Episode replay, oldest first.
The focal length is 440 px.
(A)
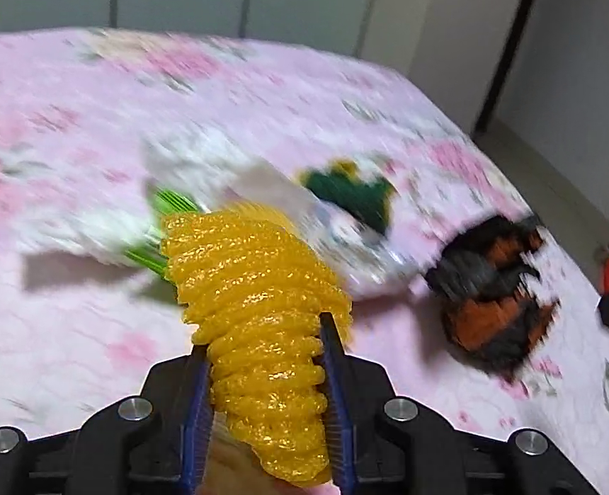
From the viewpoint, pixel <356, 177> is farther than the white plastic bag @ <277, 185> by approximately 44 mm.
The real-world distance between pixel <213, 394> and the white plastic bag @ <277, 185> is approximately 158 mm.
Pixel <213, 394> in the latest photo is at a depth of 95 mm.
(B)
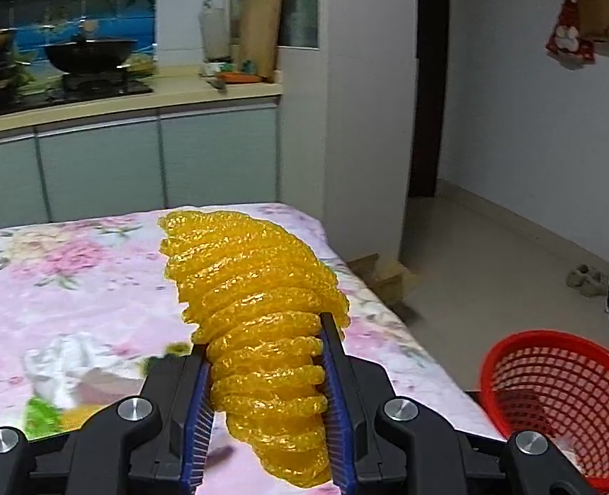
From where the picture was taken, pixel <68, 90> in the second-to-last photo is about 332 mm away.
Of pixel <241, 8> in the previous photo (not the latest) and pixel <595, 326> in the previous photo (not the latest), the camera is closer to pixel <595, 326> in the previous photo (not the latest).
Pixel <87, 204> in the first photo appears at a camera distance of 242 mm.
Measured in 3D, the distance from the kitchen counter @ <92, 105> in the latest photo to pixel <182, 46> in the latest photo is 690 mm.
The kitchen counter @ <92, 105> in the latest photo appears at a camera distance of 1060 mm.
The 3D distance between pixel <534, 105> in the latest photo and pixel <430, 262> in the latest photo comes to 994 mm.
